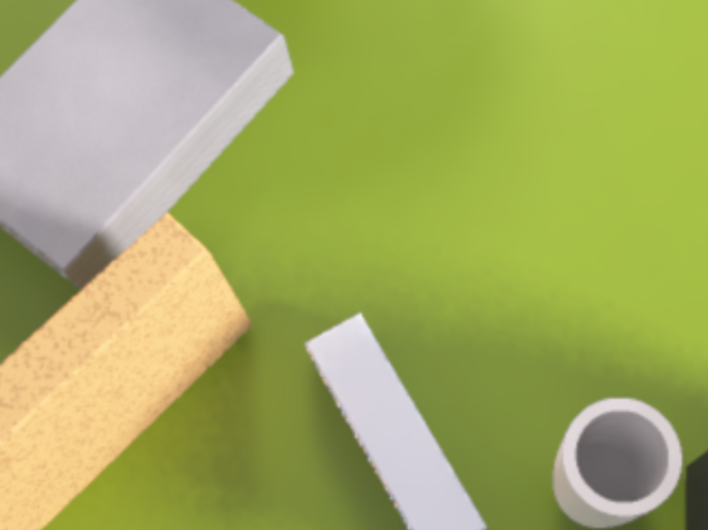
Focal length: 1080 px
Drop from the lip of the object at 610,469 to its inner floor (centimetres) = 4.2 cm
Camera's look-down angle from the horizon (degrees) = 70 deg
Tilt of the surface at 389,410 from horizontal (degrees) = 0 deg
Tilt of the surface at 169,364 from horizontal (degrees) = 90 deg
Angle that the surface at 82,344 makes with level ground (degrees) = 1 deg
